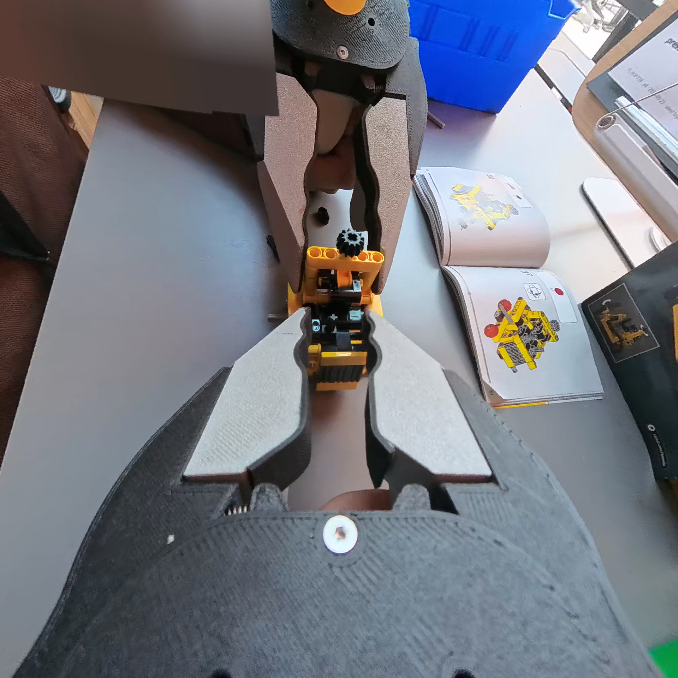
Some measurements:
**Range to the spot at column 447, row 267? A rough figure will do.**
9 inches

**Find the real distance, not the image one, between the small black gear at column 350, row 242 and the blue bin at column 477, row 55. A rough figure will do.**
14 inches

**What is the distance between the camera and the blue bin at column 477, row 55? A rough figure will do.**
12 inches

